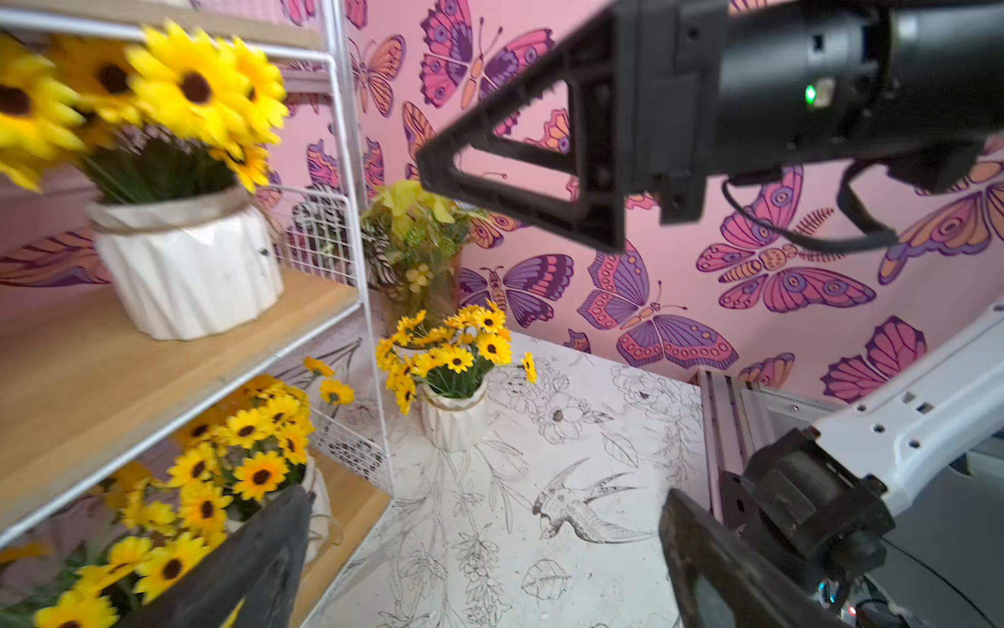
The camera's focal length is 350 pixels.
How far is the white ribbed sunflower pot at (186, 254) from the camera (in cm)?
19.8
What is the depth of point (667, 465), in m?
0.453
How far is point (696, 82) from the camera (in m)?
0.103
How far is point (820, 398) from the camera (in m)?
0.548
